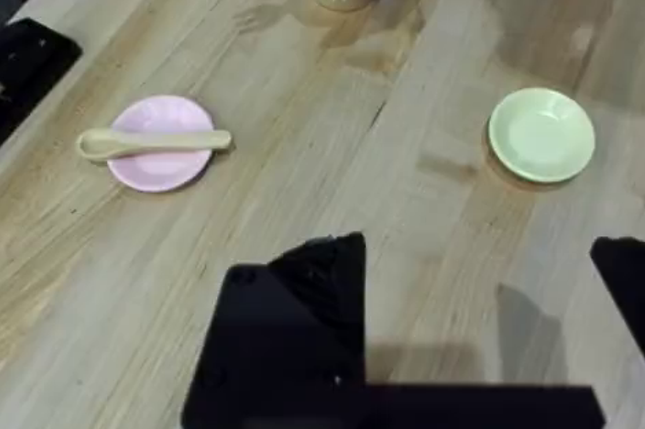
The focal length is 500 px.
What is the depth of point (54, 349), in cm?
32.7
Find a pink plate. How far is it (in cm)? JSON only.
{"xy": [158, 172], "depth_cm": 36.7}
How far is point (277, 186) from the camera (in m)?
0.370
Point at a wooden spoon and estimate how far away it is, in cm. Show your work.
Position in the image: (103, 145)
Edges: (76, 145), (228, 145)
Size in the image = 228 - 76 = 152 px
True size ≈ 11.0 cm
Distance from the camera = focal length · true size / size in the image = 500 · 11.0 / 152 = 36.2 cm
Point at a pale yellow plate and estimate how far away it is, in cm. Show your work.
Position in the image: (541, 128)
Edges: (493, 111), (589, 159)
Size in the image = √((589 - 493)² + (159 - 111)²) = 107 px
True size ≈ 7.9 cm
Distance from the camera = focal length · true size / size in the image = 500 · 7.9 / 107 = 36.9 cm
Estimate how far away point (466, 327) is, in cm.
33.7
